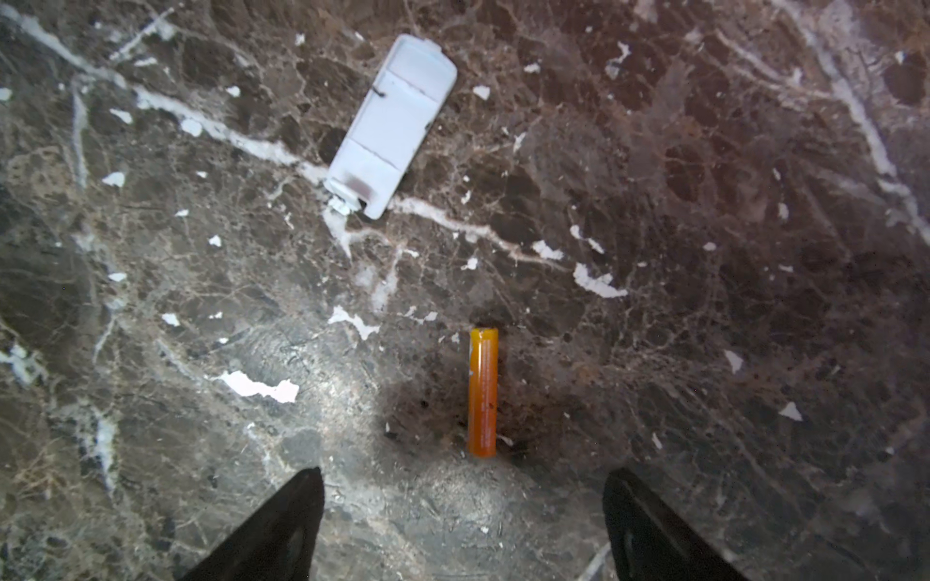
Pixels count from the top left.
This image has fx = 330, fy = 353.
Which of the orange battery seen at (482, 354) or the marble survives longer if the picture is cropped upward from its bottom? the marble
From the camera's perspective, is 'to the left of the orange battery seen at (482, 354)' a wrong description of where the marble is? yes
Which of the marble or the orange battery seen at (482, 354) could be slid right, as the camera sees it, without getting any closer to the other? the marble
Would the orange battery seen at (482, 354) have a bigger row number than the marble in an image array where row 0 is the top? yes
